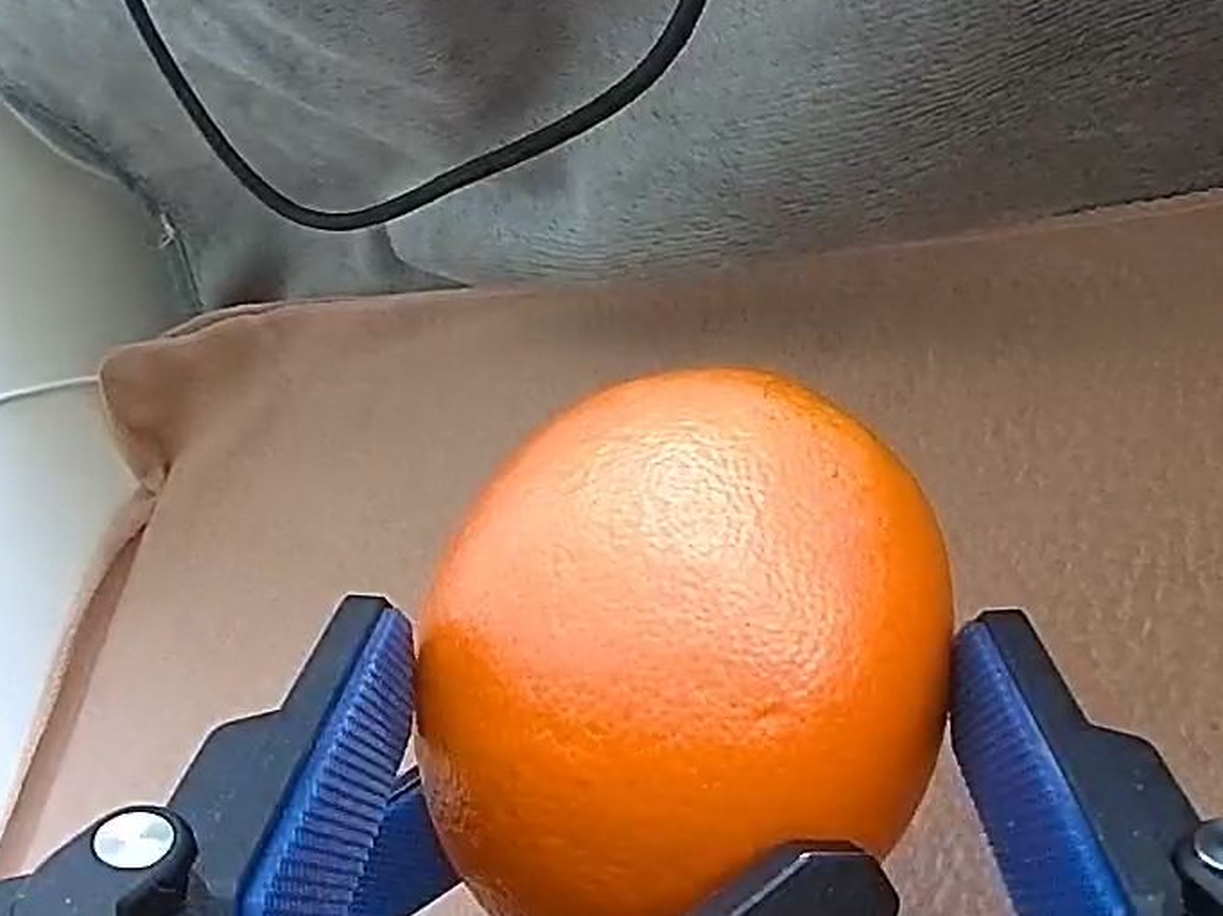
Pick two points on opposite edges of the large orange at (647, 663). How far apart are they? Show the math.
True span ≈ 6.2 cm
Edges: (422, 761), (942, 535)
Span in pixels = √((942 - 422)² + (761 - 535)²) = 567 px
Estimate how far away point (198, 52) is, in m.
0.262
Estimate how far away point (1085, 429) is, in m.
0.201
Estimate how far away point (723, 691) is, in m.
0.100
